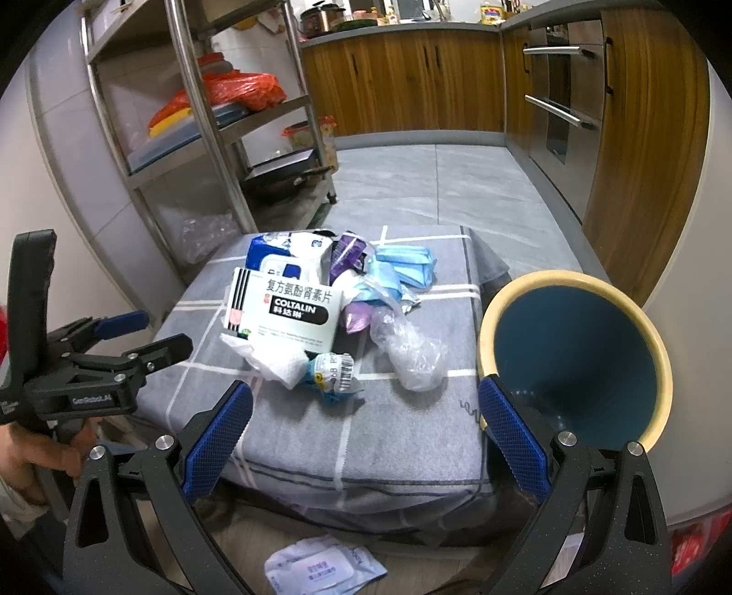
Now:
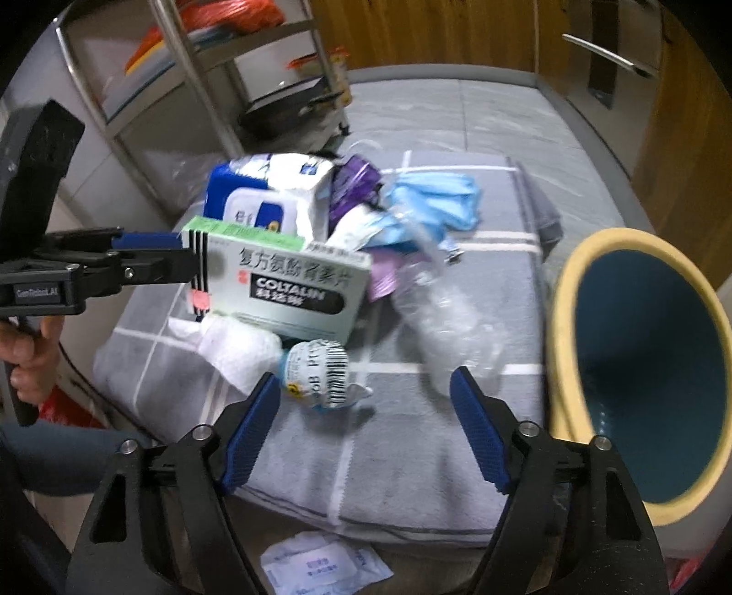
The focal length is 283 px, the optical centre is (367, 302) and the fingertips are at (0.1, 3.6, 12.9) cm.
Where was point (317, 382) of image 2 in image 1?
[335, 372]
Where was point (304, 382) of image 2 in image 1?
[327, 371]
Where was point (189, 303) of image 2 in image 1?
[225, 320]
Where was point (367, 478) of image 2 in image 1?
[361, 447]
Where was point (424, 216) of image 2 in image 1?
[388, 283]
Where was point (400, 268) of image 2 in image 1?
[372, 314]
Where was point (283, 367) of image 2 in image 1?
[312, 364]
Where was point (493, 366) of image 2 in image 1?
[435, 366]
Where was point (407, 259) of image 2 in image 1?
[376, 309]
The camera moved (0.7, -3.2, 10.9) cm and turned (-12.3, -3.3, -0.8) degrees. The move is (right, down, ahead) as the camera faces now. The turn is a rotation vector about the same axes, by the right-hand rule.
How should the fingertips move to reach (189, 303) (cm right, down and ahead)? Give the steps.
Match in image 1: (225, 320)
Lens distortion: too large to triangulate
Depth ≈ 17.9 cm
Right of the camera ≈ -13.2 cm
Down from the camera ≈ 0.1 cm
Offset = (right, down, depth) − fingertips = (-13.2, 0.1, 17.9) − (0.1, 3.6, 12.9) = (-13.3, -3.5, 5.0) cm
Is that point where the fingertips would close? no
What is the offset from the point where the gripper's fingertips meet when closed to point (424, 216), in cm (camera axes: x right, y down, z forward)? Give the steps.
Match in image 1: (388, 283)
Lens distortion: too large to triangulate
Depth ≈ 19.8 cm
Right of the camera ≈ 4.2 cm
Down from the camera ≈ -6.3 cm
Offset = (right, down, depth) − fingertips = (4.2, -6.3, 19.8) − (0.1, 3.6, 12.9) = (4.1, -9.9, 6.9) cm
Is that point where the fingertips would close? no
